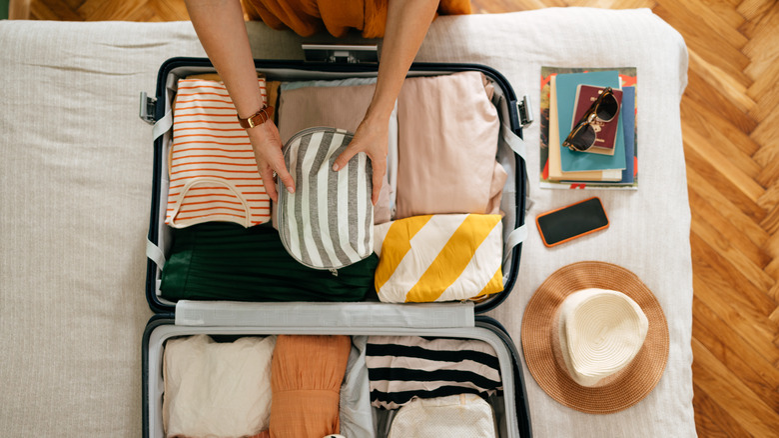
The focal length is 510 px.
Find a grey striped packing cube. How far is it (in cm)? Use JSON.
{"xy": [326, 201], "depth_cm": 86.2}
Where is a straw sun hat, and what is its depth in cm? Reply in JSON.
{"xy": [594, 338], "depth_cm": 96.8}
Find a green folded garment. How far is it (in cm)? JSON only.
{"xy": [254, 268], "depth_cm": 94.6}
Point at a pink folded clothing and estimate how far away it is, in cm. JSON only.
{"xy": [447, 146], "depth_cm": 95.1}
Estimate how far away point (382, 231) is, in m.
0.951
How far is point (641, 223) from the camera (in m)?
1.055
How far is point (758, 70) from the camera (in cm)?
130.7
